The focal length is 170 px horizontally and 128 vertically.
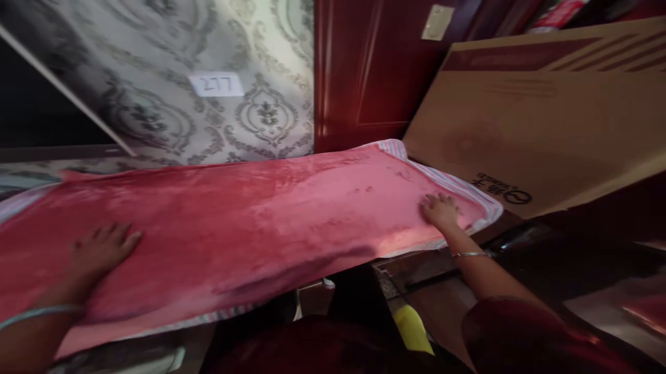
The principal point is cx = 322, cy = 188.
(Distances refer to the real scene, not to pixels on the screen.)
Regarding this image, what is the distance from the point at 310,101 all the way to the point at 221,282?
0.74 m

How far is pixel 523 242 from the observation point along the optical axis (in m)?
0.79

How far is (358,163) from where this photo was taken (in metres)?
0.72

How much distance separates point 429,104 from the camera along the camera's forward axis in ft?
2.18

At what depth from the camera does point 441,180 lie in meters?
0.65

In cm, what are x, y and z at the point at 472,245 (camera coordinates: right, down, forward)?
(32.1, 16.2, 35.6)

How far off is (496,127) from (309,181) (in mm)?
604

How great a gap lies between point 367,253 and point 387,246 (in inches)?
2.34

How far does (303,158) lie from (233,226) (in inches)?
17.89

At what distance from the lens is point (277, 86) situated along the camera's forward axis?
0.55 m

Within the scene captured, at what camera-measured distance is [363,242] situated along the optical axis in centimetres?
39.1

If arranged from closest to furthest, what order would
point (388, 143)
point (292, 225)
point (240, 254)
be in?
point (240, 254) → point (292, 225) → point (388, 143)

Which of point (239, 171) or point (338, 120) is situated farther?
point (338, 120)

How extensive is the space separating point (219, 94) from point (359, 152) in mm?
600

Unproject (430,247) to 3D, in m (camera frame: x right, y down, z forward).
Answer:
(0.467, 0.336, 0.715)

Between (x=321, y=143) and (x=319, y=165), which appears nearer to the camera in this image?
(x=319, y=165)

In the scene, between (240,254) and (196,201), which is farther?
(196,201)

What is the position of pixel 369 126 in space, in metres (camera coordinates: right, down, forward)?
(0.221, -0.360, 0.760)

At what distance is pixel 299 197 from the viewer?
0.52 m

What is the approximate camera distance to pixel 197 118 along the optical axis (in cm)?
56.0

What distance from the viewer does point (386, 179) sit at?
2.040 feet

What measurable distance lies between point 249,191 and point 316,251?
0.32 metres

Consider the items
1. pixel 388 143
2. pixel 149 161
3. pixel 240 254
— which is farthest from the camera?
pixel 388 143
